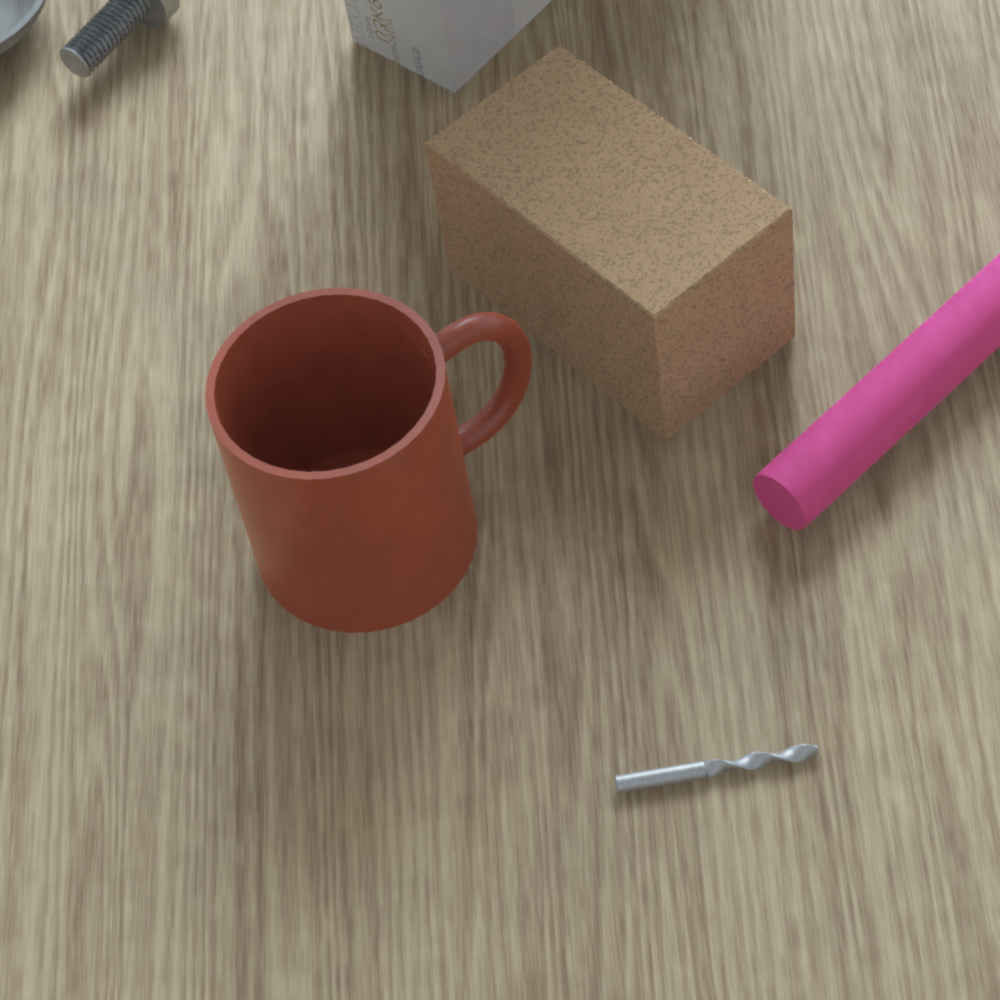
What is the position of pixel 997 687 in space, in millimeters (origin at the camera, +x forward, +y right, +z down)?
(861, 167, 63)

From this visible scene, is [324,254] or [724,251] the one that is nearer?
[724,251]

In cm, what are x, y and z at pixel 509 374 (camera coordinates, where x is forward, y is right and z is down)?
(90.5, 0.3, -4.4)

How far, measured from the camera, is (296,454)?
0.931 m

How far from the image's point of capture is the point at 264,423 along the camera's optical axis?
904mm

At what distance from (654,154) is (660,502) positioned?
125 mm

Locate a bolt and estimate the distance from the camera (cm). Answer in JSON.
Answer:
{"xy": [112, 31], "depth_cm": 106.5}

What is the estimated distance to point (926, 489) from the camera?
911 mm

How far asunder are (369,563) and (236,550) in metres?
0.079

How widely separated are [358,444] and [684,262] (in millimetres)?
141

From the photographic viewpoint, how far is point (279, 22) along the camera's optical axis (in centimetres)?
108.4

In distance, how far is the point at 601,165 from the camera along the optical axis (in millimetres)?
920

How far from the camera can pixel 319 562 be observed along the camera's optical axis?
34.15 inches

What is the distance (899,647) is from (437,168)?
24.3 centimetres

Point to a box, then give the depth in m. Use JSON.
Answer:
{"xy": [615, 239], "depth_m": 0.899}

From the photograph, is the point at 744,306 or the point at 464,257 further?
the point at 464,257

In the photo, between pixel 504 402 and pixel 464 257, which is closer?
pixel 504 402

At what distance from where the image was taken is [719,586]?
89.6 centimetres

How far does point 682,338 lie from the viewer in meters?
0.899
